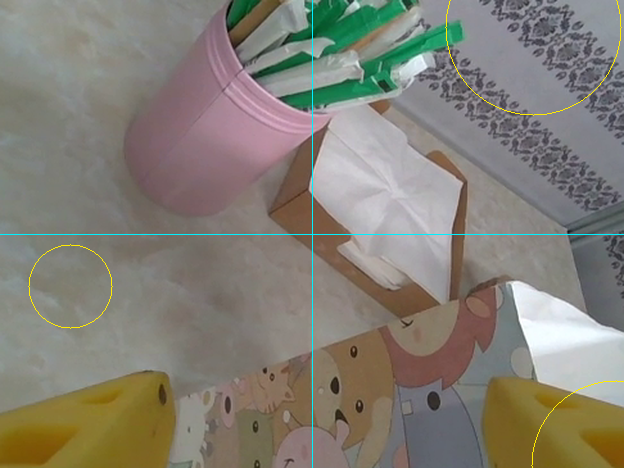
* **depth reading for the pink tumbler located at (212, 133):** 34 cm
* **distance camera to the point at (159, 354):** 36 cm
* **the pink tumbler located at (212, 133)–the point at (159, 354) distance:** 16 cm
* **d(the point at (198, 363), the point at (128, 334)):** 6 cm
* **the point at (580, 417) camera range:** 7 cm
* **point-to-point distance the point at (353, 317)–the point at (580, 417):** 43 cm
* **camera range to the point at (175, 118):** 35 cm
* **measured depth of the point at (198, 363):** 38 cm
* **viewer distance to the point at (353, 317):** 50 cm
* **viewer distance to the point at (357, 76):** 27 cm
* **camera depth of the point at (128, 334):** 35 cm
